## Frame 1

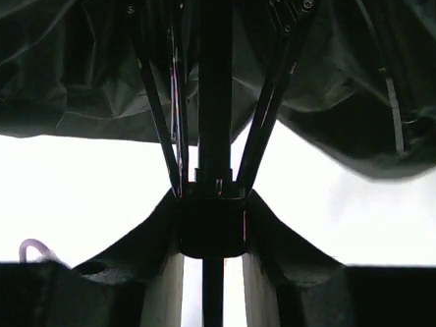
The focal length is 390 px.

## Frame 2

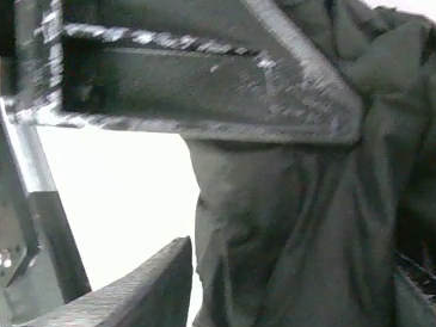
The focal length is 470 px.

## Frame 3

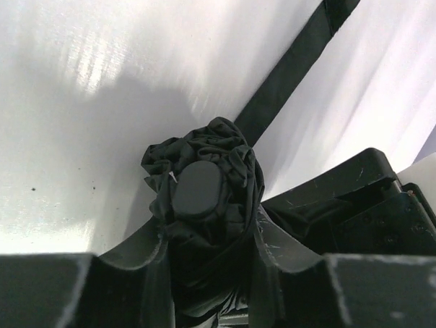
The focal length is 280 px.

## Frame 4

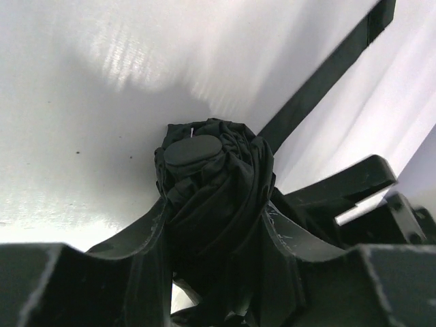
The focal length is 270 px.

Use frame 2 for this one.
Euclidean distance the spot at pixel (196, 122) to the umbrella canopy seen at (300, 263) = 5.0 centimetres
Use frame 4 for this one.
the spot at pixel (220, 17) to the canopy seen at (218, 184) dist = 7.3 centimetres
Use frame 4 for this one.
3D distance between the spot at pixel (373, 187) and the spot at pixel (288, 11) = 11.2 centimetres
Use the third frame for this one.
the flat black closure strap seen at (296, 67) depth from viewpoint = 18.1 centimetres
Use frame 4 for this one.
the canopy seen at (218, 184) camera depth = 10.1 centimetres
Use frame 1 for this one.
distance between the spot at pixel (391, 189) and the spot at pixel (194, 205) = 44.6 centimetres
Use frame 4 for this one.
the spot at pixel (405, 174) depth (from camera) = 70.5 centimetres
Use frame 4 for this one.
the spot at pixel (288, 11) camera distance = 13.9 centimetres
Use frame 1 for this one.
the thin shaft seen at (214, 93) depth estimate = 12.0 centimetres
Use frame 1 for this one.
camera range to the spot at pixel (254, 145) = 12.3 centimetres
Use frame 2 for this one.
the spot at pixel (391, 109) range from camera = 12.1 centimetres
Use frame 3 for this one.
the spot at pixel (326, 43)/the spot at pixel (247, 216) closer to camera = the spot at pixel (247, 216)
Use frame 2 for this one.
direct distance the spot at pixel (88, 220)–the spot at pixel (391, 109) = 23.2 centimetres
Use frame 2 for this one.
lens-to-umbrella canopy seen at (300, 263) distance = 11.7 centimetres
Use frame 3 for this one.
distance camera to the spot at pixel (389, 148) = 42.8 centimetres
